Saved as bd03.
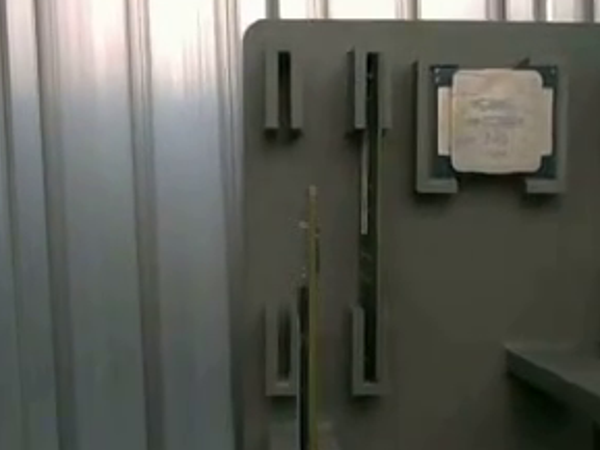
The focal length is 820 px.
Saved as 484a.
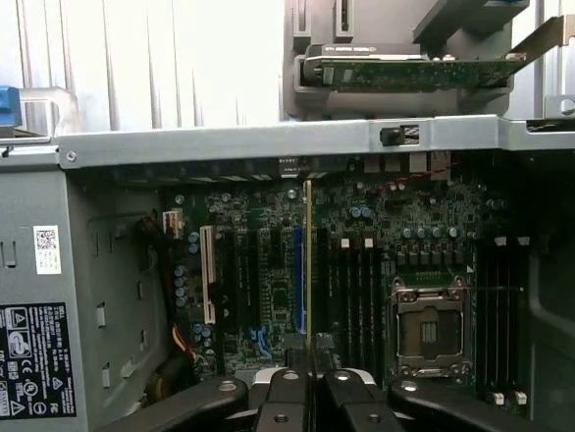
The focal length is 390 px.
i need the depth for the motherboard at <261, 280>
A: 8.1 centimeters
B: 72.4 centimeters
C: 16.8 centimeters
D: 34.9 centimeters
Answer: D
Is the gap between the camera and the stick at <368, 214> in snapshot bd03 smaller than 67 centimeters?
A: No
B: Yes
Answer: B
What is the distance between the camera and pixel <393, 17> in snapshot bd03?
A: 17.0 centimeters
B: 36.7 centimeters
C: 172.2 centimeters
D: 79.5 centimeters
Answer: B
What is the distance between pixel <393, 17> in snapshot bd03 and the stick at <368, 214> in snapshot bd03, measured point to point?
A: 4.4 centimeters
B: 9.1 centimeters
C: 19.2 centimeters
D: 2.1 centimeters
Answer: B
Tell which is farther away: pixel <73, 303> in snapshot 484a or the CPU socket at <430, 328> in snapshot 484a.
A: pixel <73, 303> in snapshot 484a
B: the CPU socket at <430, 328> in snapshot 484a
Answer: B
